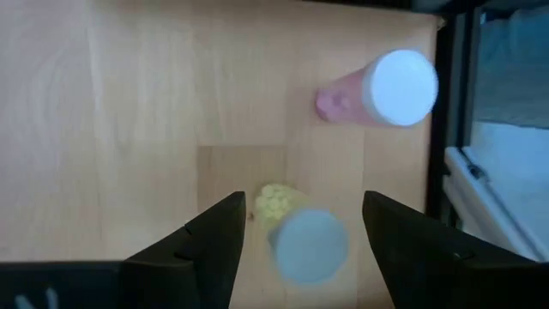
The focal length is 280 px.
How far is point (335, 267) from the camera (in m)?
0.10
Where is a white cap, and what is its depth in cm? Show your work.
Pixel: (401, 81)
Opposite edges: (400, 50), (400, 125)
Apparent size = 125 - 50 = 75 px
Physical size ~ 2.5 cm
Distance from the camera = focal length * physical size / apparent size = 280 * 2.5 / 75 = 9.3 cm
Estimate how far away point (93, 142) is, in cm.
13.3
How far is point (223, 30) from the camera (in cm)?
14.0
